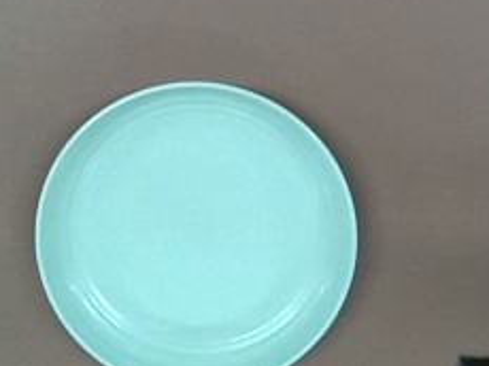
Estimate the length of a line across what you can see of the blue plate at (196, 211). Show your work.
Actual span ≈ 19.7 cm
Edges: (37, 238), (356, 238)
Apparent span = 356 - 37 = 319 px
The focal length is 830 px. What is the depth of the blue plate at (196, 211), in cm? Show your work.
Distance from the camera = focal length · actual span / apparent span = 830 · 19.7 / 319 = 51.3 cm
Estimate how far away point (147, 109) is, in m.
0.509
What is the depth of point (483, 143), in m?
0.525
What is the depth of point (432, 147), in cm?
52.6
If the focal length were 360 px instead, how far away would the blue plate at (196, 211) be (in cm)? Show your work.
Distance from the camera = focal length · actual span / apparent span = 360 · 19.7 / 319 = 22.2 cm
